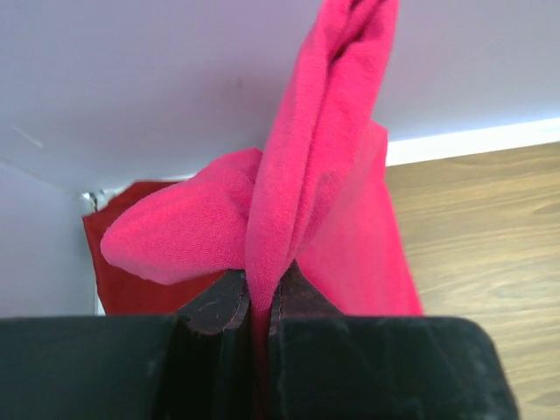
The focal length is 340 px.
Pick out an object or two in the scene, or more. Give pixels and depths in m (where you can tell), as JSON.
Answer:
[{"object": "pink cloth", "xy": [315, 166], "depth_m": 0.098}, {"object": "maroon shirt", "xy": [131, 280]}]

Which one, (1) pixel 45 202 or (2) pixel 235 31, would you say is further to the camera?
(1) pixel 45 202

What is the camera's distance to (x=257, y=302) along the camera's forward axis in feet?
0.296

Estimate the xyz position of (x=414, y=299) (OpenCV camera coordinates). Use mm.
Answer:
(121, 78, 312)

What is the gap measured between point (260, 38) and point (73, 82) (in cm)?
11.5

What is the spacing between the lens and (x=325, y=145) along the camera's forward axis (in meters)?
0.100

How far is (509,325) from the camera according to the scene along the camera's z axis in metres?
0.307

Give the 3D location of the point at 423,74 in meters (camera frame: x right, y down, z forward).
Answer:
(0.101, -0.100, 0.242)

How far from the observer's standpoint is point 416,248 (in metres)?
0.330

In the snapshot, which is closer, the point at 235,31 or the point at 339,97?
the point at 339,97

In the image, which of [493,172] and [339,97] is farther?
[493,172]

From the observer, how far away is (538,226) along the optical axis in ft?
1.078

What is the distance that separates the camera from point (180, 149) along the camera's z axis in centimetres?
30.8

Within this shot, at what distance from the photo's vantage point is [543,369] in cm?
29.7

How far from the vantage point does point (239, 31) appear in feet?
0.595

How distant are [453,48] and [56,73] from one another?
0.241 meters

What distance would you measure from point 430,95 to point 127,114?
0.764 ft

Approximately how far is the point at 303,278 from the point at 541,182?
35.1cm
